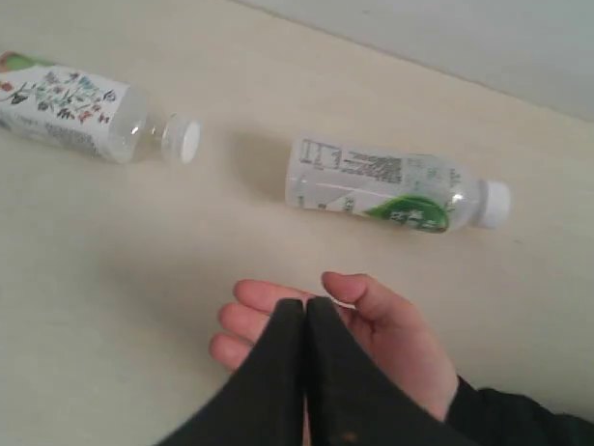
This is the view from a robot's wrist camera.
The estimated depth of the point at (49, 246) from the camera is 413 mm.
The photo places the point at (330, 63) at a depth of 483 mm.
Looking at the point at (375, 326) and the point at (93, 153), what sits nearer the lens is the point at (375, 326).
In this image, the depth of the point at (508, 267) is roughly 414 mm.
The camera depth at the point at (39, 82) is 380 mm.
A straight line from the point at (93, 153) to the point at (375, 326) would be 280 mm long.
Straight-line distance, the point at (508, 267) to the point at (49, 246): 394 mm.
